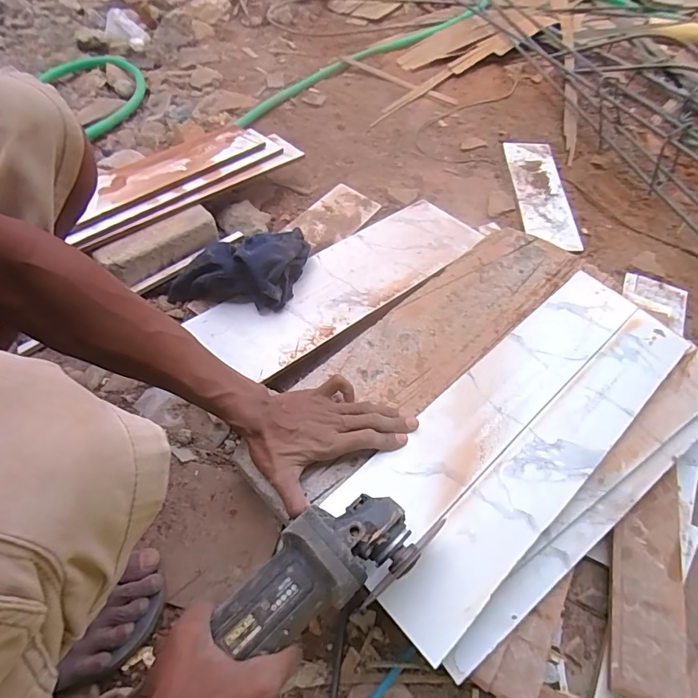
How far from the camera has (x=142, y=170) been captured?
2.320 ft

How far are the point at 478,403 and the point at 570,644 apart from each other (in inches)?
10.66

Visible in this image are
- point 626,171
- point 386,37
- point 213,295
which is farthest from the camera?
point 386,37

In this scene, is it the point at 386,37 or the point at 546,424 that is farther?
the point at 386,37

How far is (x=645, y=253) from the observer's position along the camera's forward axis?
0.79 m

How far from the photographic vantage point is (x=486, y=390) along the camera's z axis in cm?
51.8

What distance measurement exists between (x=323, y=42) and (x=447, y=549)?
46.37 inches

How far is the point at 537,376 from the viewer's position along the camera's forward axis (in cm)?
52.9

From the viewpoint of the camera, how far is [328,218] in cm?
79.6

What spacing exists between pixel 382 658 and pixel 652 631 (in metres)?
0.27

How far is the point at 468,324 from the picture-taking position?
1.906 ft

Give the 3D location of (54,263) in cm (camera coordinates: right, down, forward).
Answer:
(-21.0, -6.1, 31.8)

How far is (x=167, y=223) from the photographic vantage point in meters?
0.68

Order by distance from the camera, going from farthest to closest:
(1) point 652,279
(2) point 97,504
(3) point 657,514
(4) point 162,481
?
(1) point 652,279 > (3) point 657,514 > (4) point 162,481 > (2) point 97,504

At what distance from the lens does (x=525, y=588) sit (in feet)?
1.49

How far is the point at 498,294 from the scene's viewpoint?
1.997 feet

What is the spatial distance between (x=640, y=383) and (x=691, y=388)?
3.20 inches

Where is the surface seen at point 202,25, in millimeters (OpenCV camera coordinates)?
(-383, -844, 1165)

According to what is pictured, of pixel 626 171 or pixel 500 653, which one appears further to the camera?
pixel 626 171

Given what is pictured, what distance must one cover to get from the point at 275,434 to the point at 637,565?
41.0 cm

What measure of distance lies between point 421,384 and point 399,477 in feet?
0.39

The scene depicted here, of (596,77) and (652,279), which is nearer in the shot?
(652,279)

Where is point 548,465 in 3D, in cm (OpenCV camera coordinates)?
(21.2, 12.4, 47.5)
